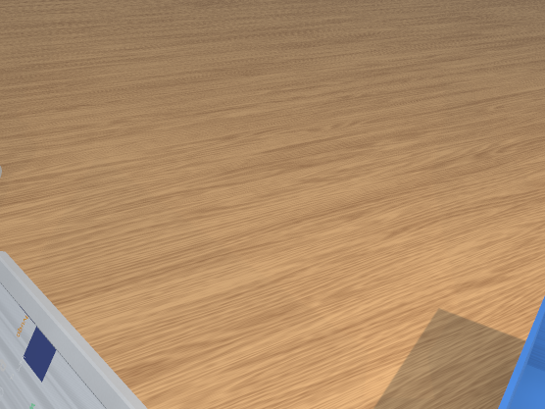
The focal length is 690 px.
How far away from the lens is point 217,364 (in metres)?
0.566

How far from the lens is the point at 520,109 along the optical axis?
4.123ft

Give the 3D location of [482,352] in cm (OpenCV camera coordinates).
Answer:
(18.6, 13.1, 61.7)

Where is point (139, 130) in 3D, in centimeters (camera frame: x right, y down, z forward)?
(-19.4, -10.8, 100.0)

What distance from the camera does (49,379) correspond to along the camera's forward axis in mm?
290

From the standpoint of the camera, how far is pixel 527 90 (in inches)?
53.81

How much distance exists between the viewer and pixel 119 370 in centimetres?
54.7

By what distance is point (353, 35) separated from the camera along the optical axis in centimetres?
165.1

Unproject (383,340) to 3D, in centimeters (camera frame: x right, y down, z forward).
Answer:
(9.9, 12.1, 61.7)

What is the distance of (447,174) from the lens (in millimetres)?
965

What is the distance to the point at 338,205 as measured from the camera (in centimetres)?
84.7

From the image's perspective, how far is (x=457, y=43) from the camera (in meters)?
1.671
